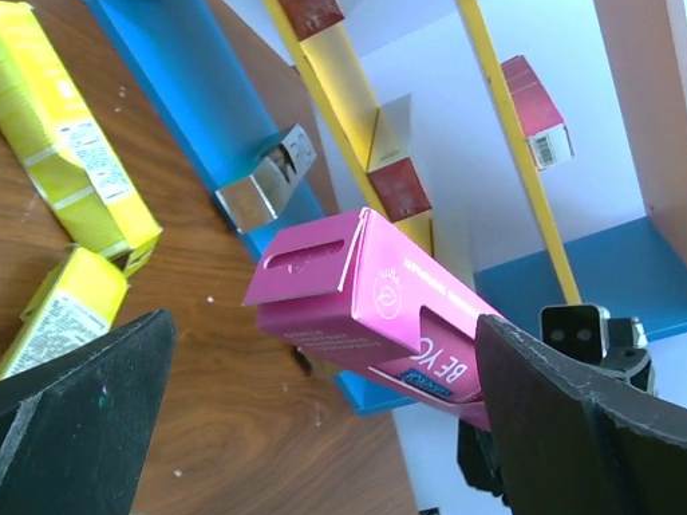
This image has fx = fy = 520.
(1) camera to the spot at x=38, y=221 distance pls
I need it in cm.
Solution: 30.6
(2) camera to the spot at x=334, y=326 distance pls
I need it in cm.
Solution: 14.6
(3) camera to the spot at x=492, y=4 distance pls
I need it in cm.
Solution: 83.1
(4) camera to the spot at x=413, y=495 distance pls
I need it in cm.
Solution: 70.1
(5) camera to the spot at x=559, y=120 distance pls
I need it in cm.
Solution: 41.7
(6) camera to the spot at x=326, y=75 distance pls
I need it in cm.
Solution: 43.9
